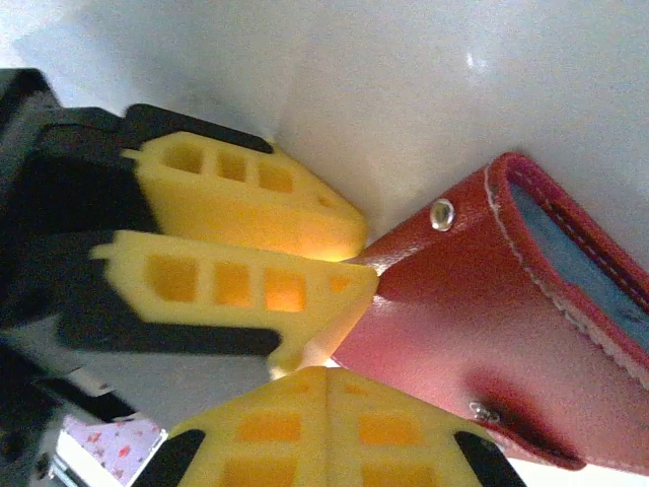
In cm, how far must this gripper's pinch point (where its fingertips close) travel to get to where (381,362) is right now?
4.2

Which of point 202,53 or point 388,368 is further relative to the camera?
point 388,368

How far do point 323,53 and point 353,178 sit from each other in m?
0.033

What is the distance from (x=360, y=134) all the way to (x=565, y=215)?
46mm

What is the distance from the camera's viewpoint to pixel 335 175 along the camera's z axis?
11.0cm

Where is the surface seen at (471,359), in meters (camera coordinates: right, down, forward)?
(0.036, 0.028, 0.096)

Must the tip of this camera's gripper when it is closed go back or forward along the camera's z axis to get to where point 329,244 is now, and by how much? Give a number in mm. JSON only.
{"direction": "forward", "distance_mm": 23}

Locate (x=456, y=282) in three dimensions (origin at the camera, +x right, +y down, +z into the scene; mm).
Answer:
(28, 8, 83)

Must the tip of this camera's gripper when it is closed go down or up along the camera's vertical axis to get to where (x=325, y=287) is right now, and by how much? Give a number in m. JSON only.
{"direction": "up", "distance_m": 0.024}

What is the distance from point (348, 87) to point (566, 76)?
4.2cm

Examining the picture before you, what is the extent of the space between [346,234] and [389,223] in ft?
0.042

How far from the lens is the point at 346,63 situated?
0.269 feet

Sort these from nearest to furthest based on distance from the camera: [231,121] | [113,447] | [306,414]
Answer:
[306,414] < [231,121] < [113,447]

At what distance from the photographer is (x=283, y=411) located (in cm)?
7.1

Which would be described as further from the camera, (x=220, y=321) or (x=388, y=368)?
(x=388, y=368)

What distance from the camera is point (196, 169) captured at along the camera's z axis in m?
0.108

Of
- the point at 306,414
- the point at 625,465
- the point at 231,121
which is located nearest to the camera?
the point at 306,414

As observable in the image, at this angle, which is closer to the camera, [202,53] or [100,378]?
[100,378]

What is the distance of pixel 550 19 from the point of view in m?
0.056

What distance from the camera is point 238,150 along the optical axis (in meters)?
0.109

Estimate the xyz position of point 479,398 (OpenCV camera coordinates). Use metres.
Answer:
(0.042, 0.041, 0.106)

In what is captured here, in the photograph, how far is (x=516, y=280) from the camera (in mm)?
71

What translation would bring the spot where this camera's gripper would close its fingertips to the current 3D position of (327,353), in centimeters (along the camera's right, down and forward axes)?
(0.0, -0.7, 0.4)

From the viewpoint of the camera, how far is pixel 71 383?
0.307 feet

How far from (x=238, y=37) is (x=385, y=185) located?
0.165 ft

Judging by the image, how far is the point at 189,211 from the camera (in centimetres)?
10.3

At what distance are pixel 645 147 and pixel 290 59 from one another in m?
0.069
